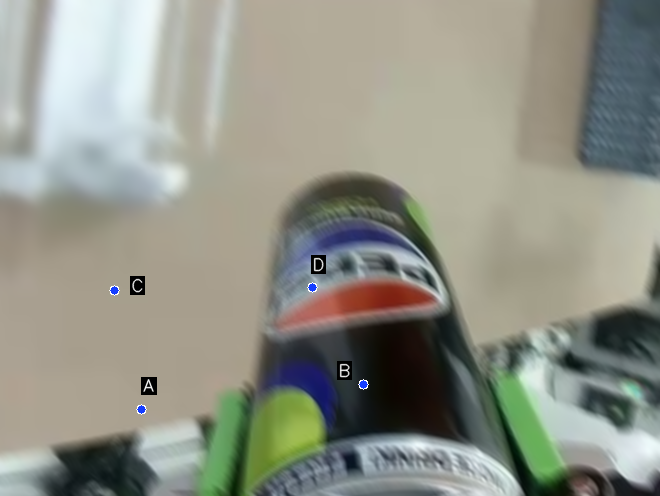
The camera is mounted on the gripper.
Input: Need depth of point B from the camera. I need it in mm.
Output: approx. 108 mm
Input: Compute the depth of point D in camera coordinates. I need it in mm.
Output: approx. 139 mm
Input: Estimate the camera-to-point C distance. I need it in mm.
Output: approx. 388 mm
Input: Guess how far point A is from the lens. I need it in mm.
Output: approx. 418 mm
